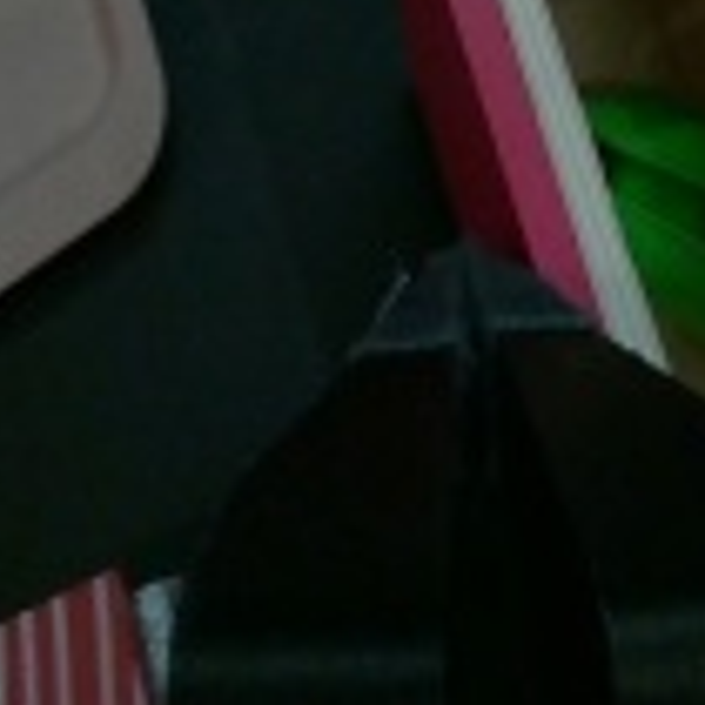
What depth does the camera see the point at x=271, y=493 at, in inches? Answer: I'd estimate 3.6 in.
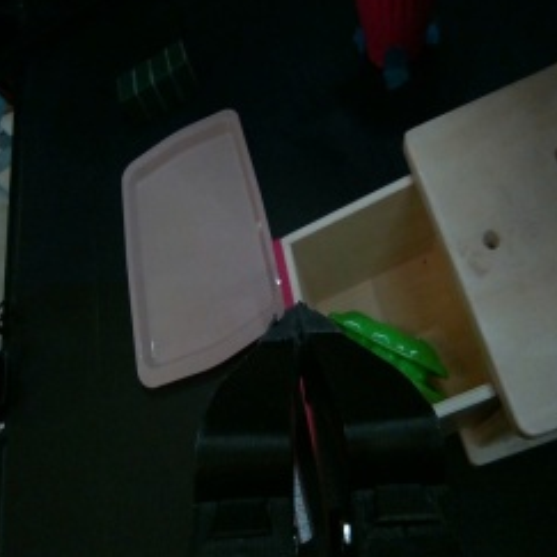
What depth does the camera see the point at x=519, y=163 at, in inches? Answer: I'd estimate 8.2 in.
